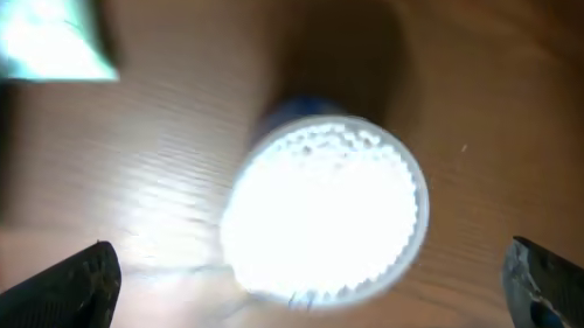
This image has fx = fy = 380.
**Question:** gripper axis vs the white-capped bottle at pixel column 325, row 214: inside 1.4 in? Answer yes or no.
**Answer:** yes

